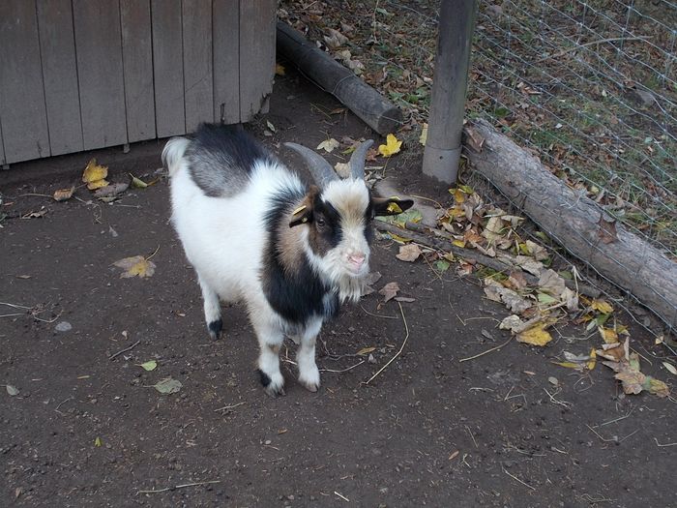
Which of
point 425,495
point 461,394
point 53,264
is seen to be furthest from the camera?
point 53,264

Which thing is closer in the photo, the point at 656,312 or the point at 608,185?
the point at 656,312

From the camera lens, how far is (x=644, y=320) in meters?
4.51

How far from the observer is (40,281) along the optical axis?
459 centimetres

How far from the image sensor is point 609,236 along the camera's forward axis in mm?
4664

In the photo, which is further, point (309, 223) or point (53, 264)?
point (53, 264)

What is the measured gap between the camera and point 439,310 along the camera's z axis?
4625 millimetres

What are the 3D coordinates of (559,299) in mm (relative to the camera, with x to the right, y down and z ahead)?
(1323, 272, 4668)

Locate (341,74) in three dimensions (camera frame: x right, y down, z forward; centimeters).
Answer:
(3, -149, 648)

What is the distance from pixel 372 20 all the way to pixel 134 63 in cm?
281

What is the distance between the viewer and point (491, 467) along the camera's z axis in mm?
3564

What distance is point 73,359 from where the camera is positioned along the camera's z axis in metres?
4.03

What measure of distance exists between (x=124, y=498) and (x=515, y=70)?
4850 millimetres

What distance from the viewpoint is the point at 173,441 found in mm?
3576

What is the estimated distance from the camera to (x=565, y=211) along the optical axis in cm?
490

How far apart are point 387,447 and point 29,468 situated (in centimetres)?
158

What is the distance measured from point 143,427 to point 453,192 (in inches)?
111

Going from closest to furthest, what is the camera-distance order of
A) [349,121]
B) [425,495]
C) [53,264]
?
[425,495] → [53,264] → [349,121]

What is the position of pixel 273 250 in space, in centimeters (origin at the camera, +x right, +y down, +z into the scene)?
(-30, -2, 360)

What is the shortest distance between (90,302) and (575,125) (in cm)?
381

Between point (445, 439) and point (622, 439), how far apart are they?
879 mm

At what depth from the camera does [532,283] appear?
4.80 meters

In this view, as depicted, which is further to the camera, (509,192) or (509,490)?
(509,192)
